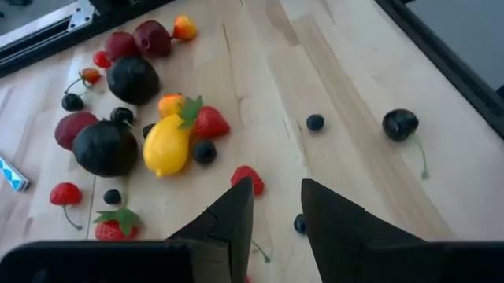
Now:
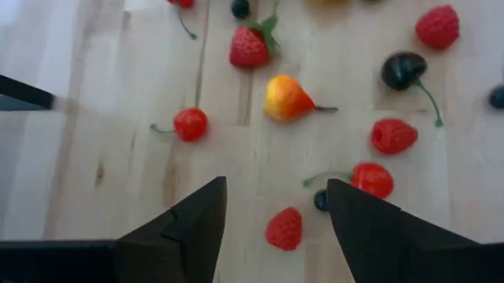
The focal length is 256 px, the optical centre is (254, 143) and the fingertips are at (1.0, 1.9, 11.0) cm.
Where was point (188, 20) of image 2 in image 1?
[76, 214]
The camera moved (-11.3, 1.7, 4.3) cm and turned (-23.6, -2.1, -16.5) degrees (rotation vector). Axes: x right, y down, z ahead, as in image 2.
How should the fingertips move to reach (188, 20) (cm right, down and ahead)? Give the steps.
Match in image 1: (76, 214)
Lens distortion: small
Corrected for the turn = (76, 214) rotated by (23.6, 2.1, 16.5) degrees = (90, 56)
Parallax in x = 90 - 188 = -98 px
Pixels from centre = 90 - 254 = -164 px
Depth = (focal length × move right - pixels from centre × move ahead) / parallax = (256 × (-11.3) - (-164) × 4.3) / (-98) = (-2892.8 - (-705.2)) / (-98) = -2187.6 / (-98) = 22.3 cm
Right of the camera ≈ -5.7 cm
Down from the camera ≈ -10.9 cm
Offset = (right, down, depth) - fingertips = (-5.7, -10.9, 22.3) - (1.0, 1.9, 11.0) = (-6.7, -12.8, 11.3) cm
Between the fingers? no
